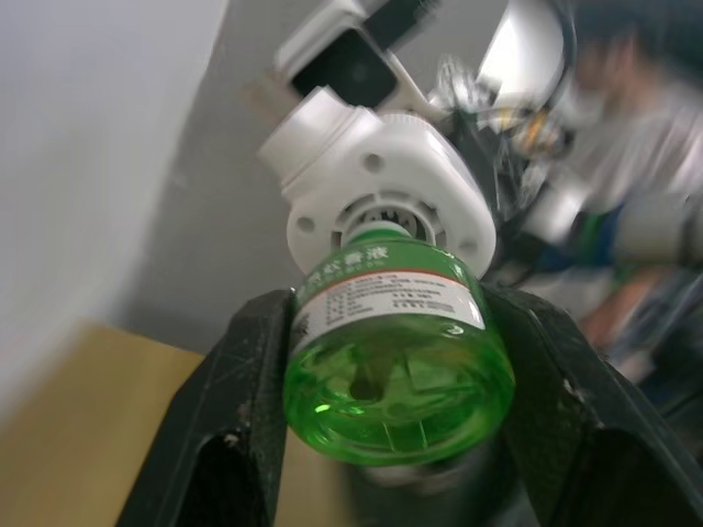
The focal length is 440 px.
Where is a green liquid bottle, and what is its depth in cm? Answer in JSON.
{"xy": [395, 368], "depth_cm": 7.3}
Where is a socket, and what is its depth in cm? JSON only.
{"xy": [380, 203], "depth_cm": 11.7}
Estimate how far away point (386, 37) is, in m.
0.165
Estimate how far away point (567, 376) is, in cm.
6.2
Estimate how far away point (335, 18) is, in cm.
16.6
